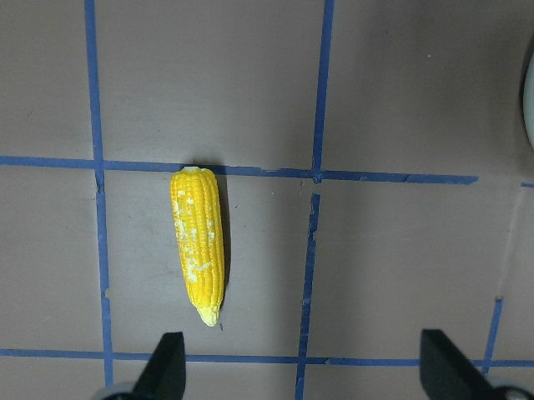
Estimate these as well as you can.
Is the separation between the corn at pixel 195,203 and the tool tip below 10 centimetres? Nope
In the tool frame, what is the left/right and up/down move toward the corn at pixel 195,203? Left: 8.8 centimetres, then up: 2.9 centimetres
